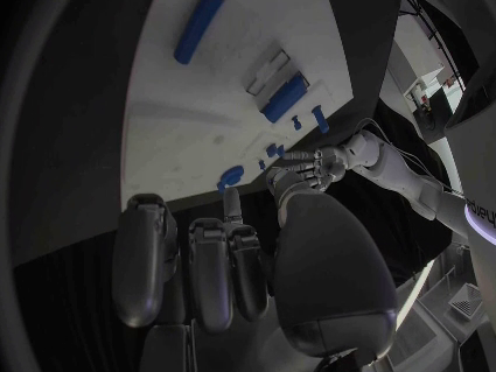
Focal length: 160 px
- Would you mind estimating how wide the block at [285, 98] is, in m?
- About 0.025 m
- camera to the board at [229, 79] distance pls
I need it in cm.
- About 14.3 cm
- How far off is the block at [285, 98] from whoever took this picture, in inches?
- About 7.0 in
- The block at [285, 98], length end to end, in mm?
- About 61 mm
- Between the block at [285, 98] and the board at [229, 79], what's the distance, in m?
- About 0.071 m
